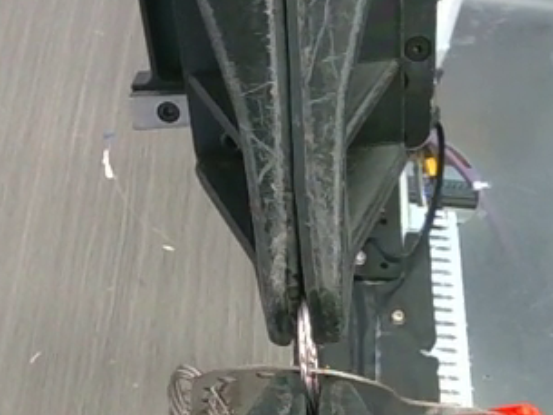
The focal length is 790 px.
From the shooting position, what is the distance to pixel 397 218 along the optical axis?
0.614 meters

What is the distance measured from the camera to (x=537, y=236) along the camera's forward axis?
631 millimetres

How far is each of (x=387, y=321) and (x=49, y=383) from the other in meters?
0.241

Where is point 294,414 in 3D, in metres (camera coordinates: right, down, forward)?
(0.003, 0.031, 0.116)

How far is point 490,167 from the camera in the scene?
0.669 metres

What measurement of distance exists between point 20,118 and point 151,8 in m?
0.483

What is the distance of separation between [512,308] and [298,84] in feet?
1.601

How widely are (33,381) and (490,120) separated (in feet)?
1.442

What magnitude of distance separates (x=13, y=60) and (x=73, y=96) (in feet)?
0.210

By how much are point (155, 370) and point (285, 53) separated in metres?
0.418

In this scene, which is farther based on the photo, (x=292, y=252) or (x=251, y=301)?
(x=251, y=301)

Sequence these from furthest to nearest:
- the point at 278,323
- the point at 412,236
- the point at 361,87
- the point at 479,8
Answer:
1. the point at 479,8
2. the point at 412,236
3. the point at 361,87
4. the point at 278,323

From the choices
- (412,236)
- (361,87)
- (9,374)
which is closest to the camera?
(361,87)

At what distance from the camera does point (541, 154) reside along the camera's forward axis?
26.83 inches

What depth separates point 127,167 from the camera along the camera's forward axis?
2.075 ft

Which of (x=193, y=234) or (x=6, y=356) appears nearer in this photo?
(x=6, y=356)

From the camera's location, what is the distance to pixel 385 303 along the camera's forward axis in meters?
0.581

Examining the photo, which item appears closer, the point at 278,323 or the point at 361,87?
the point at 278,323

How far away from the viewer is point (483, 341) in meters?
0.571

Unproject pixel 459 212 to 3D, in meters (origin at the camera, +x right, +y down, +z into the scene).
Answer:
(0.151, 0.005, 0.637)

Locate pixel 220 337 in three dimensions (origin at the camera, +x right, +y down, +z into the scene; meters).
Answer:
(-0.039, 0.094, 0.555)

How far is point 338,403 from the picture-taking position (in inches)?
4.74

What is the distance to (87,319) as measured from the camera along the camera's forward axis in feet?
1.816
